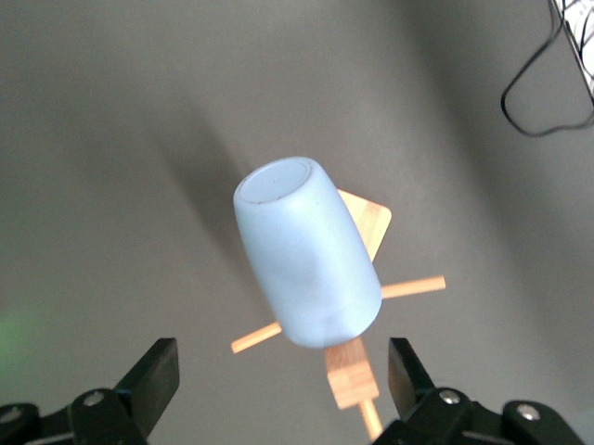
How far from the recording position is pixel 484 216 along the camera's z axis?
53.6 cm

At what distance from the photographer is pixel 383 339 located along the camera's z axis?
22.17 inches

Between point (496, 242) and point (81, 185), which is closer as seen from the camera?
point (81, 185)

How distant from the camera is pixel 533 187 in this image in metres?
0.532

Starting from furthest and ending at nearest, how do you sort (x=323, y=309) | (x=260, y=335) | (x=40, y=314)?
1. (x=40, y=314)
2. (x=260, y=335)
3. (x=323, y=309)

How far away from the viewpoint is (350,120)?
19.91 inches

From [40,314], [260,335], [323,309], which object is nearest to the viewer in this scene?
[323,309]

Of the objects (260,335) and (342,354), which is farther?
(260,335)

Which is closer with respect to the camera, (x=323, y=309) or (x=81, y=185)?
(x=323, y=309)

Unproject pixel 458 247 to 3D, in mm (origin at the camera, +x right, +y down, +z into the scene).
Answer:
(240, 35, 543)

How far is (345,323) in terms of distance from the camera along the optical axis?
0.724 ft

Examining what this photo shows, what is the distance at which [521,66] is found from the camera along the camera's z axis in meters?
0.502

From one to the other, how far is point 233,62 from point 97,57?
18.2 centimetres

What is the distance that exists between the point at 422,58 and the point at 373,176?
0.175 meters

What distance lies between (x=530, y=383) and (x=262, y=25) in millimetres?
692

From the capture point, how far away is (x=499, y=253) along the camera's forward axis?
1.794ft

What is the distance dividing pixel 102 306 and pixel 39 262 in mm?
110

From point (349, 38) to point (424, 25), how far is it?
105 mm

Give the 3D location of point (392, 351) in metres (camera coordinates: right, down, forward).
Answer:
(0.036, 0.050, 0.140)

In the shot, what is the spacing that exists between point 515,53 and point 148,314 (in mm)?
655

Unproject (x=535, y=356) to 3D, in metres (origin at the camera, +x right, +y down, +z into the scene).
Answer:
(0.383, 0.216, 0.578)

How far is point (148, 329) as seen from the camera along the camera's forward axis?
0.547 m

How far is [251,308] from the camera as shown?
0.547 m
